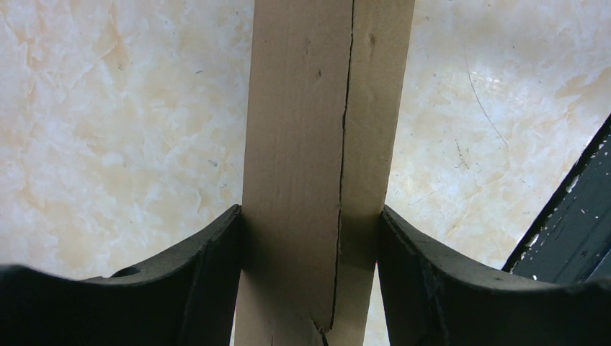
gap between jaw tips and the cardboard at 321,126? around 5.9 centimetres
